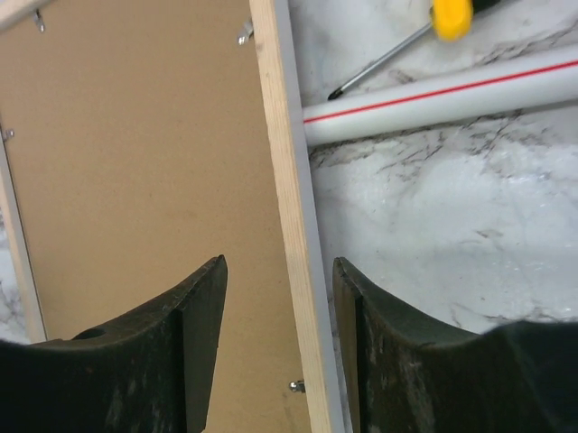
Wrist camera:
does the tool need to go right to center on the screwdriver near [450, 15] Yep.
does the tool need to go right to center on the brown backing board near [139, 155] Nope.
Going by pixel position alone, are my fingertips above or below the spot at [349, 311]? Above.
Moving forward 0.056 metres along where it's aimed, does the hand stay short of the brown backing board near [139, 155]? Yep.
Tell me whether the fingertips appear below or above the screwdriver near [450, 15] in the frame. Below.
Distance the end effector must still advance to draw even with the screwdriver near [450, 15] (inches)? About 4.3 inches.
